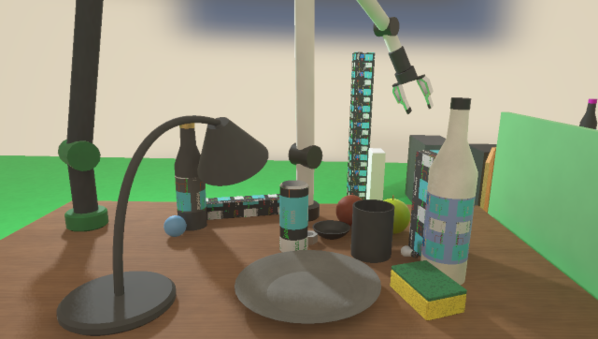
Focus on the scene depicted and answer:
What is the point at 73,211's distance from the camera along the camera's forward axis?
897 mm

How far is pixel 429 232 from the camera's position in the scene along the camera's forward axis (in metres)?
0.650

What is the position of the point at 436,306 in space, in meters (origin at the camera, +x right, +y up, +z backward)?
(0.193, -0.192, -0.554)

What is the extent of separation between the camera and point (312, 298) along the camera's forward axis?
2.007 ft

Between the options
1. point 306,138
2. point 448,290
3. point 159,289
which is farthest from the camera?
point 306,138

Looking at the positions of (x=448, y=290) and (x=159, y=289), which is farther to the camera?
(x=159, y=289)

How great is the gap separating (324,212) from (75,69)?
1.972 ft

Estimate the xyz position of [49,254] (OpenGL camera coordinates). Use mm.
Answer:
(-448, -153, -775)

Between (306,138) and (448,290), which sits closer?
(448,290)

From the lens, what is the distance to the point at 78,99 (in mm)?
841

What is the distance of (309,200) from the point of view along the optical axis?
94.0 centimetres

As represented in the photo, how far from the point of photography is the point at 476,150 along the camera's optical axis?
1.970 m

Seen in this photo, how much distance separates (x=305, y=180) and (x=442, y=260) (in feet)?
1.243

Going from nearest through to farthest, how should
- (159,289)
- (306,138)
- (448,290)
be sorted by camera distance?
(448,290) → (159,289) → (306,138)

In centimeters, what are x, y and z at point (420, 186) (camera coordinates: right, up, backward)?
(22.7, -3.3, -74.9)

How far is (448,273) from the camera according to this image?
642mm

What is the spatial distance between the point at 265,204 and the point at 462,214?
483 millimetres

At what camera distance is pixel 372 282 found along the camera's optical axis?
2.063ft

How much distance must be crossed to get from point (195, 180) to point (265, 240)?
191mm

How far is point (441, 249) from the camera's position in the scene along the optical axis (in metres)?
0.637

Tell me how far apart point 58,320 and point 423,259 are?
1.758 ft
